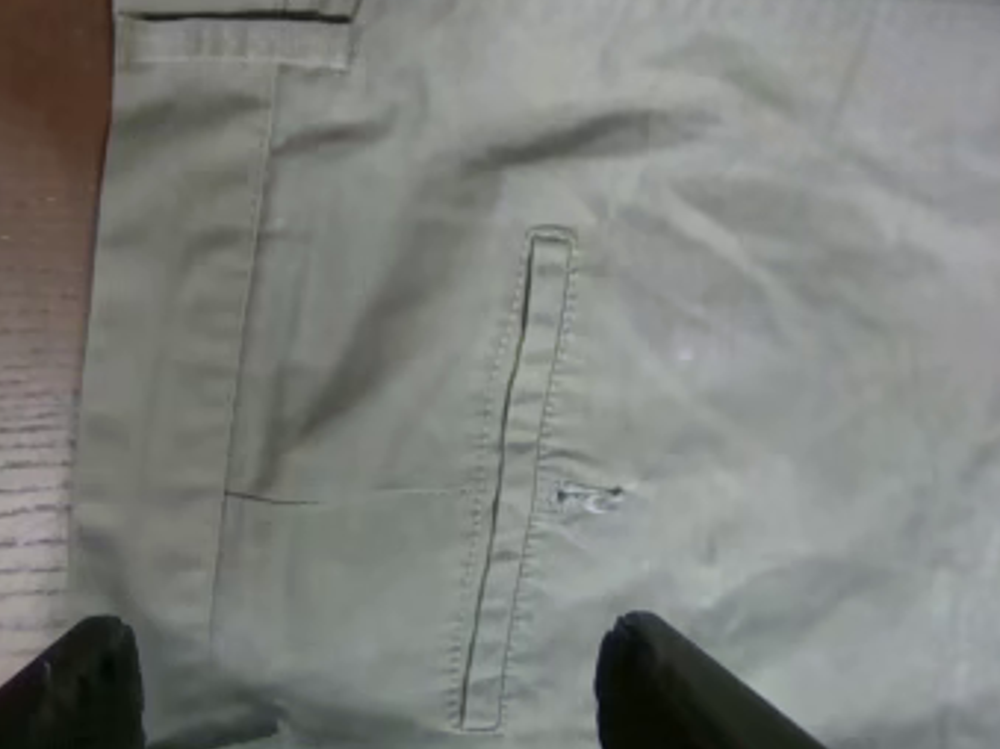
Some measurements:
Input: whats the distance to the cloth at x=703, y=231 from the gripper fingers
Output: About 0.196 meters straight-line.
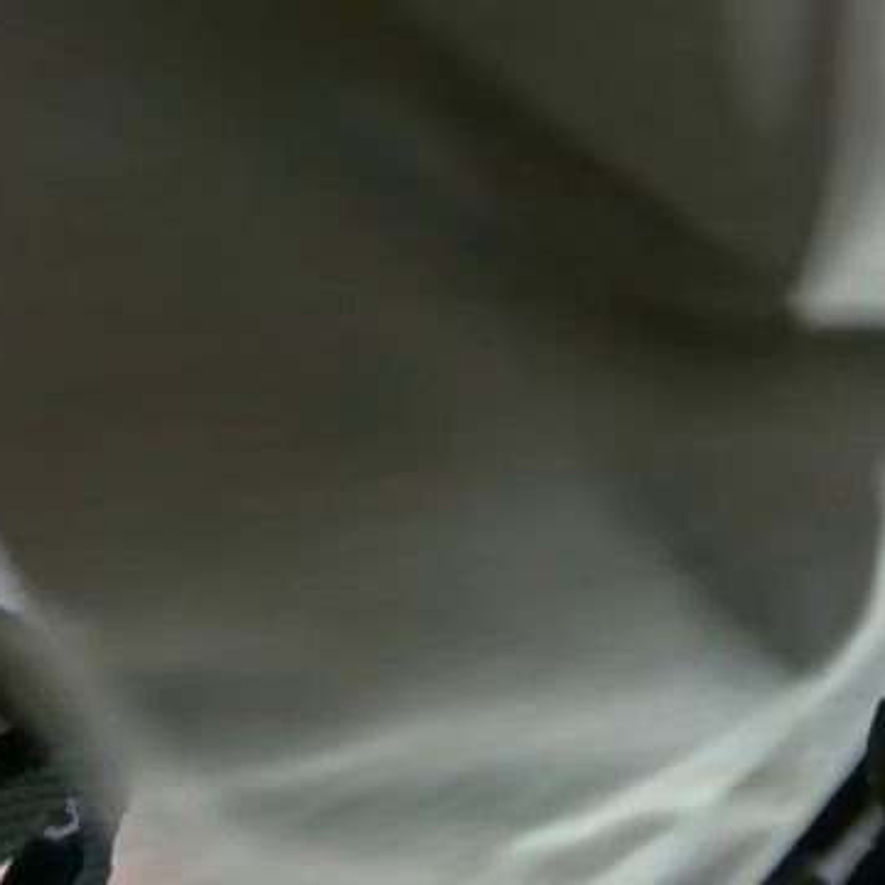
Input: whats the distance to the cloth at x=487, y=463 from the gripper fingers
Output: About 0.038 meters straight-line.
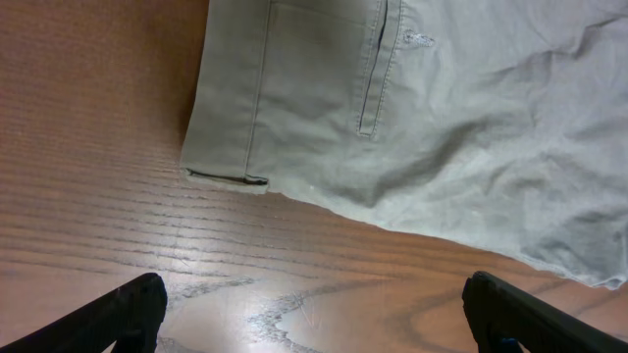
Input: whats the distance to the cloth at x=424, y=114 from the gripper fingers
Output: About 0.179 meters straight-line.
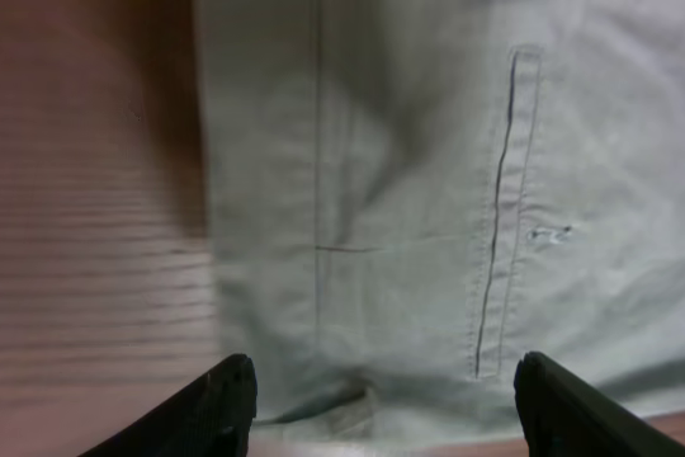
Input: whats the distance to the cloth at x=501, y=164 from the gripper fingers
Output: About 0.105 meters straight-line.
